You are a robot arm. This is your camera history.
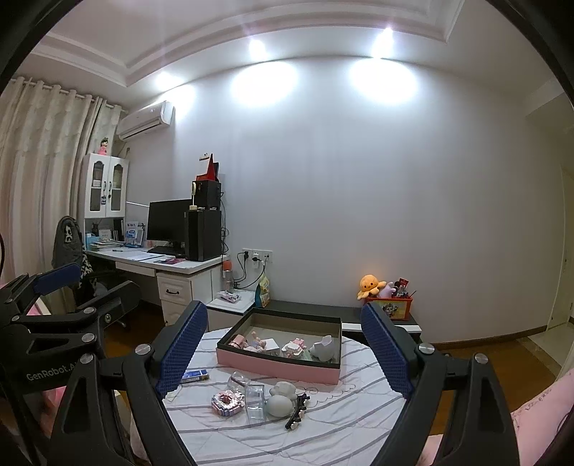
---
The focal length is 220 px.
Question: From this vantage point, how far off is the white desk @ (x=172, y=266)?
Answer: 1.3 m

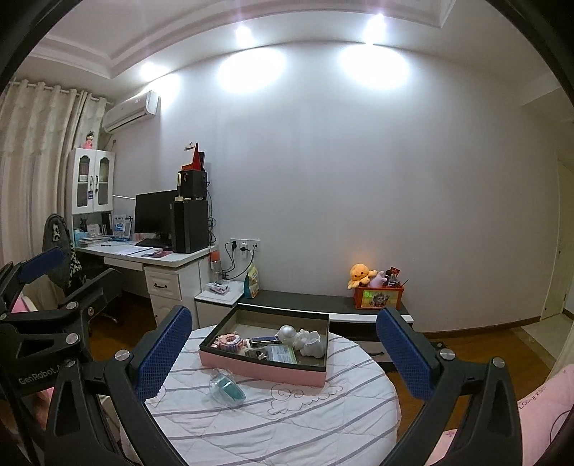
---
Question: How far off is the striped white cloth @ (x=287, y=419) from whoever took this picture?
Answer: 0.3 m

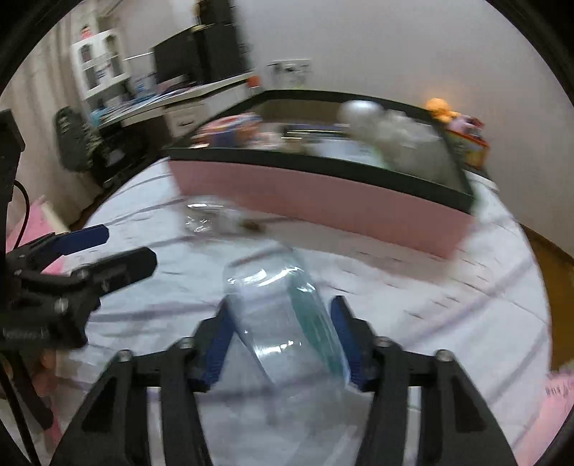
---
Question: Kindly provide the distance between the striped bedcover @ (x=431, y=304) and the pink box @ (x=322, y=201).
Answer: 0.1 m

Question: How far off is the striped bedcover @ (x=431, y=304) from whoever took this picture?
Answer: 0.1 m

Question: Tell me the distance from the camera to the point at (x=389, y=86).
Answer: 0.9 m

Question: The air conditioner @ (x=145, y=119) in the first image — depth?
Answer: 1.7 m

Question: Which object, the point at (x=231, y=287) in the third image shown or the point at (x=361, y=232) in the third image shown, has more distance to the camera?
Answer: the point at (x=361, y=232) in the third image shown

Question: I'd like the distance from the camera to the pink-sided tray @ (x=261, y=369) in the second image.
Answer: 0.4 m

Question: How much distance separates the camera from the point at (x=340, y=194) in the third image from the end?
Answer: 1.5 m

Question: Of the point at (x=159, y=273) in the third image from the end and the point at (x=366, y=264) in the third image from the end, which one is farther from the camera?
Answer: the point at (x=366, y=264) in the third image from the end

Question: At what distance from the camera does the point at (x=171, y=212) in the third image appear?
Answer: 0.2 m

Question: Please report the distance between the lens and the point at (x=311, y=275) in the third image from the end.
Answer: 1.6 m

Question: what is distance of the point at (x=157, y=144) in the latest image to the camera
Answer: 2.0 m

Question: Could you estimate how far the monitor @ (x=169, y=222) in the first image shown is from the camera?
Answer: 1.7 m

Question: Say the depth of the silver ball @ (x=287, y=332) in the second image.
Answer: 0.5 m

